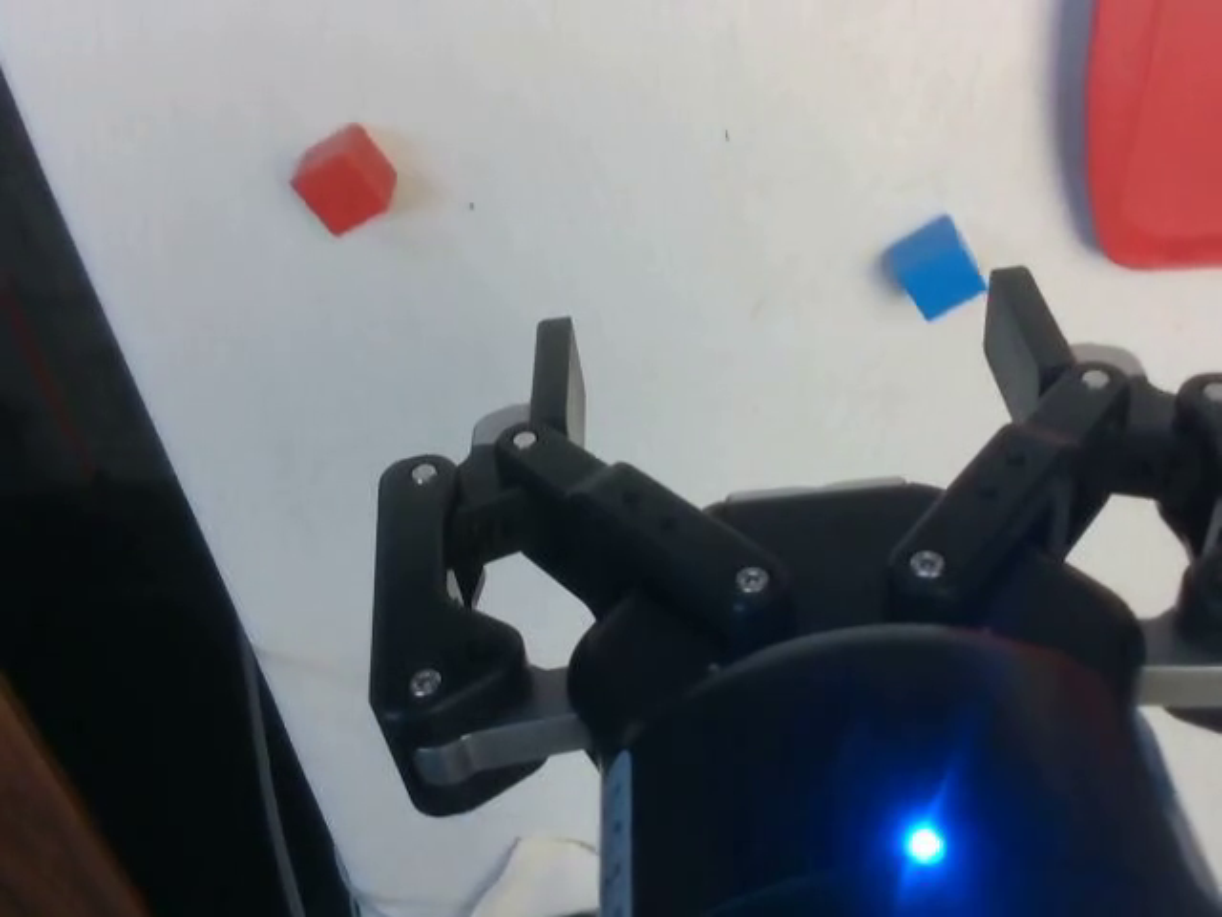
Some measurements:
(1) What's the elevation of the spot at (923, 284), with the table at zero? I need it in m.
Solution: Its height is 0.027 m.
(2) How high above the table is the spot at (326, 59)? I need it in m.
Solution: It's 0.000 m up.
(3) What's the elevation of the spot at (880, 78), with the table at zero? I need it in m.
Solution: Its height is 0.000 m.
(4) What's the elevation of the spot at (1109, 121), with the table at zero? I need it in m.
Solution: Its height is 0.028 m.
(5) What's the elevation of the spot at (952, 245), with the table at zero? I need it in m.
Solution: Its height is 0.020 m.
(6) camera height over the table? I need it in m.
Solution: It's 0.466 m up.
